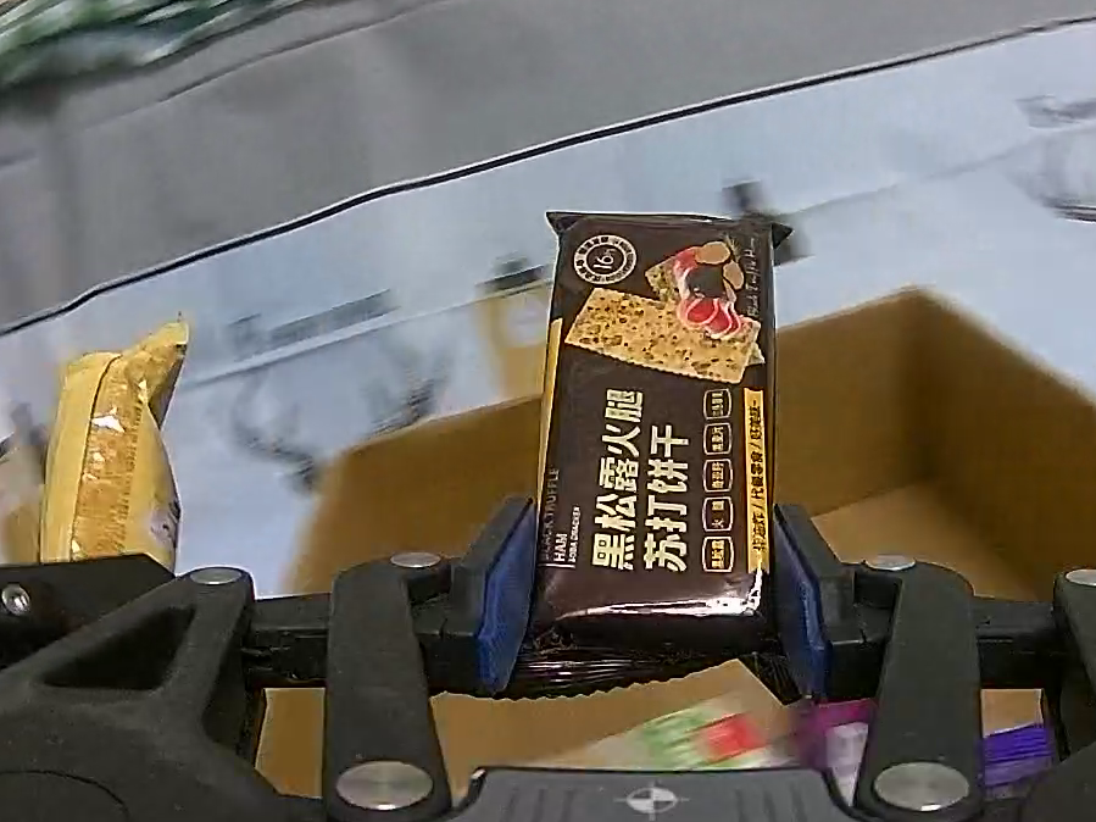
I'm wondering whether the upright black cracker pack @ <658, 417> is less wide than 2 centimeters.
no
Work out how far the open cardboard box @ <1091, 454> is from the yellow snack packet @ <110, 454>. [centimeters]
Roughly 29 centimeters.
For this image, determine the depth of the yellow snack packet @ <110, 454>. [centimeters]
It's roughly 15 centimeters from the lens.
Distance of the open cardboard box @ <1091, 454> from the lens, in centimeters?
28 centimeters or so.
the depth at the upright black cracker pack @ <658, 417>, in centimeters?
Around 15 centimeters.
